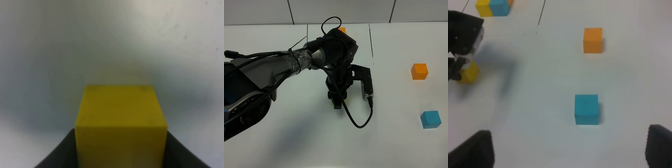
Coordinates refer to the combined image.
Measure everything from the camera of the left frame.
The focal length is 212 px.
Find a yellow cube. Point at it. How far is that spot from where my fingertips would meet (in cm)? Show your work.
Where the fingertips would meet: pixel (119, 137), depth ≈ 12.4 cm
Yellow cube: pixel (120, 119), depth ≈ 9.9 cm
Forward = object depth - fingertip depth = 9.9 - 12.4 = -2.5 cm
Right of the fingertips ≈ 0.0 cm
Down from the fingertips ≈ -1.4 cm
Distance = √(forward² + right² + down²) = √((-2.5)² + 0.0² + (-1.4)²) = 2.9 cm
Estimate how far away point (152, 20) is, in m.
0.110
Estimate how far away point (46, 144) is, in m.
0.146
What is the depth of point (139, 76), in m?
0.124
